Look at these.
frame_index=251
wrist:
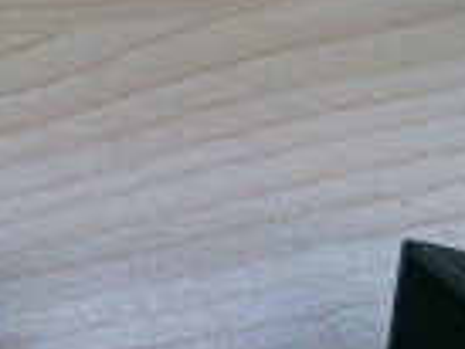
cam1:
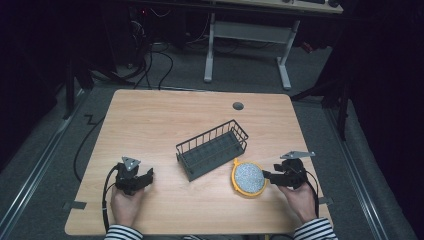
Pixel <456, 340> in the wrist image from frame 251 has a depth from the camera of 0.084 metres.
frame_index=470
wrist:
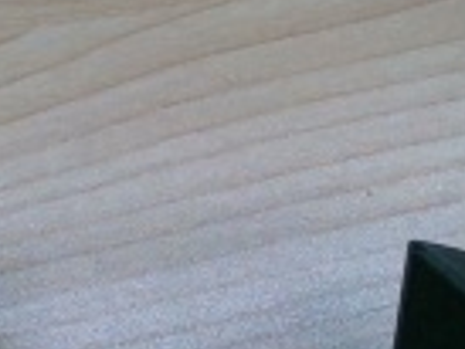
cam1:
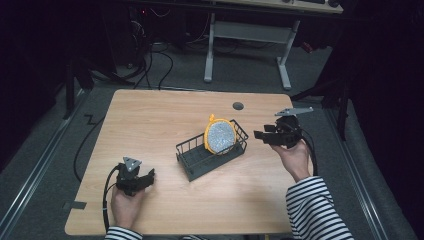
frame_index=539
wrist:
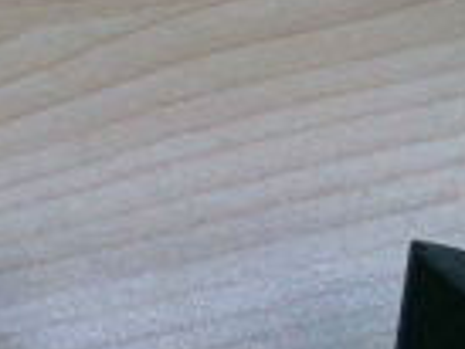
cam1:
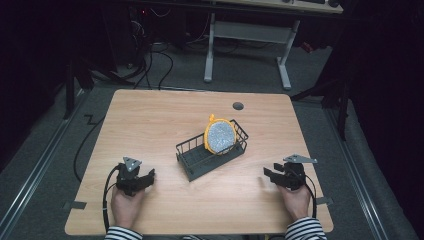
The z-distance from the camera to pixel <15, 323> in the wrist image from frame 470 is 0.109 metres.
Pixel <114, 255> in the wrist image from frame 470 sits 0.119 metres from the camera.
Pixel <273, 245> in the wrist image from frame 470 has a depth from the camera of 0.124 metres.
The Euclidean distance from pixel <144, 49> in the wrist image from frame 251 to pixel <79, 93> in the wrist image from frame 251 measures 0.017 metres.
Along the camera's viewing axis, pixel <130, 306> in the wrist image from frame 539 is 0.114 metres out.
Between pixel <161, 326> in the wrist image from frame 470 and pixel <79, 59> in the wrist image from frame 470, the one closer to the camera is pixel <161, 326> in the wrist image from frame 470.
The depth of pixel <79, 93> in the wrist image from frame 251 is 0.137 metres.
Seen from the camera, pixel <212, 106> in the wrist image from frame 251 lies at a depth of 0.140 metres.
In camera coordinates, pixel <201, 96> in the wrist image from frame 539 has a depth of 0.141 metres.
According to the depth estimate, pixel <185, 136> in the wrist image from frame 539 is 0.135 metres from the camera.
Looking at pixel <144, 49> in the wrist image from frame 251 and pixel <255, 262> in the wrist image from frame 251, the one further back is pixel <144, 49> in the wrist image from frame 251.
